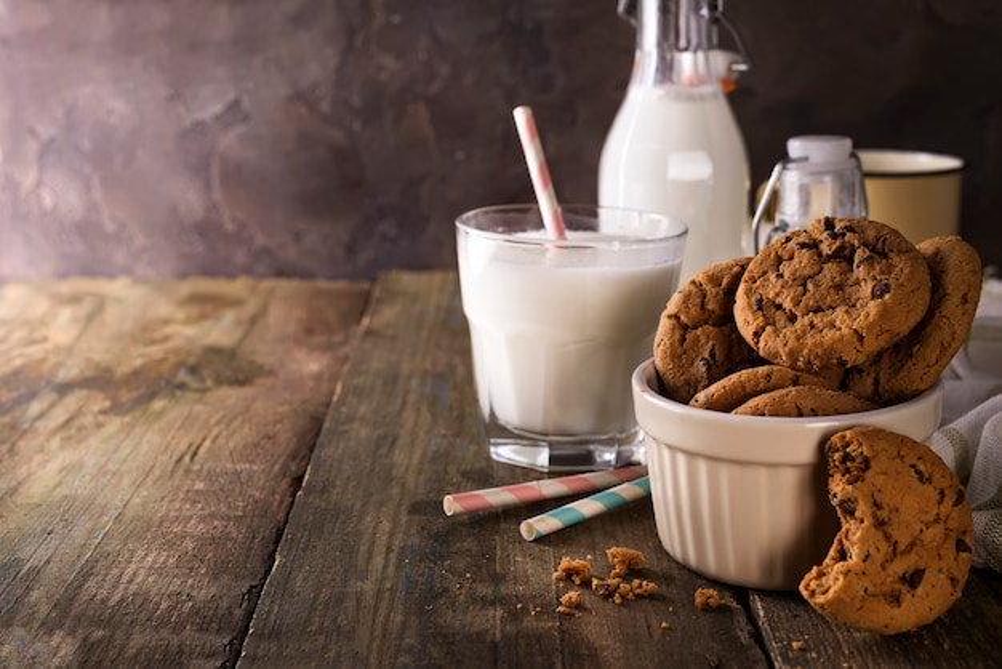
Of the teal striped paper straw at (585, 509) and the ceramic mug, which has the smaller depth?
Answer:
teal striped paper straw
Which is further off, the bitten cookie at (890, 535) or the glass of milk?
Answer:
glass of milk
What distance is the pink striped paper straw at (537, 490) from the camera at in cm? Number only.
Answer:
65.4
What distance is the spot at pixel (517, 178) from the camera at in cm? Number only.
Answer:
102.5
Please tell me the depth of the white ramekin bowl as seen from the camera. Answer in cm. Number only.
Answer:
57.6
